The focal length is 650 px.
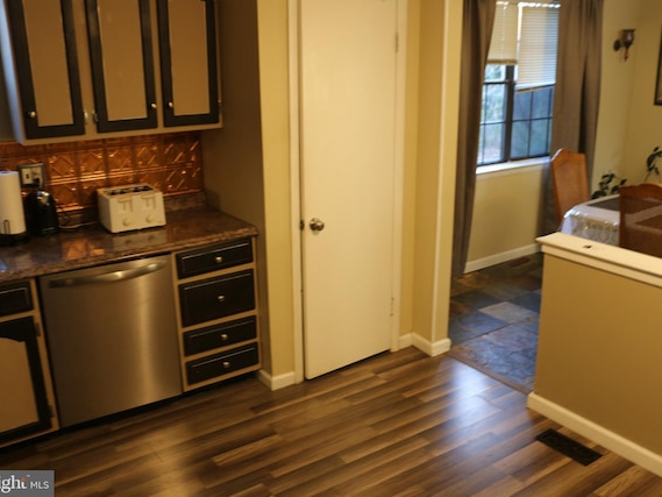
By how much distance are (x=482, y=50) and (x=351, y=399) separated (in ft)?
8.56

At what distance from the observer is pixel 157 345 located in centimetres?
326

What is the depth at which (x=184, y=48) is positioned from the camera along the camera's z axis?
3.25 meters

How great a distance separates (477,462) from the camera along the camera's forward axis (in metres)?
2.94

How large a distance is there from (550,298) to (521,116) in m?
2.67

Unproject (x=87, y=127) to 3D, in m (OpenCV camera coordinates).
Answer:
(-1.14, -0.57, 3.11)

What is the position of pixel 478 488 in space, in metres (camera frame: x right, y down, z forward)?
(0.63, 1.02, 2.76)

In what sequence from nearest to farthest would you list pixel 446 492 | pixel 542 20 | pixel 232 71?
pixel 446 492, pixel 232 71, pixel 542 20

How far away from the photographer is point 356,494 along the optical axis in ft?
9.00

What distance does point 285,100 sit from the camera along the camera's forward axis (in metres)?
3.18

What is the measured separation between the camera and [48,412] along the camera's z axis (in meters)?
3.04

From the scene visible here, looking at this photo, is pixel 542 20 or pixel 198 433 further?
pixel 542 20

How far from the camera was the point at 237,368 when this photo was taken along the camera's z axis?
3.56 metres

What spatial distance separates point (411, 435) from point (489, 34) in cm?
293

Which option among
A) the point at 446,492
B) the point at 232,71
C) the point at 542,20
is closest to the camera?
the point at 446,492

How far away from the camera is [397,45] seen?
11.4 ft

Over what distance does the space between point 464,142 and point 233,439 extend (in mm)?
2698

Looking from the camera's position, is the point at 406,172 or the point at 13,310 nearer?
the point at 13,310

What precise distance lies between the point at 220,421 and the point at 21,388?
926 millimetres

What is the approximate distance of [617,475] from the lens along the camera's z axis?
283cm

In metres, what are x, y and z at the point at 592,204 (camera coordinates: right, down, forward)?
(1.67, -0.28, 4.12)

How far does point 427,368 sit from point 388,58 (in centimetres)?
176

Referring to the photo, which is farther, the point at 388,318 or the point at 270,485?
the point at 388,318
